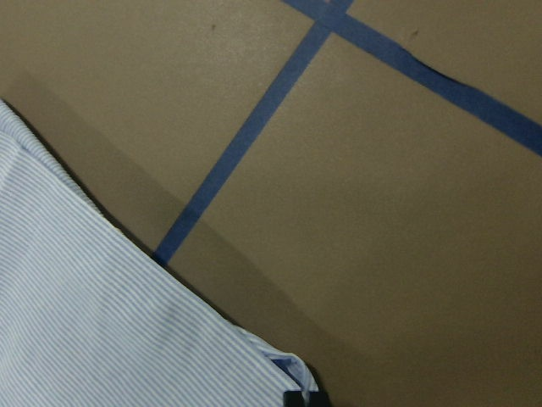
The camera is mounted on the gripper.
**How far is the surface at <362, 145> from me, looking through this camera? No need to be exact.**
7 in.

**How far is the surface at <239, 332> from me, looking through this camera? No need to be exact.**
7 in.

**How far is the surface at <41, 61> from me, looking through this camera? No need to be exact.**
10 in.

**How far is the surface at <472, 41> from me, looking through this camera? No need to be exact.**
6 in.

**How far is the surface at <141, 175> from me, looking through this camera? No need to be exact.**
8 in.

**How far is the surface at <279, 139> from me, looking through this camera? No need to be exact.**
7 in.

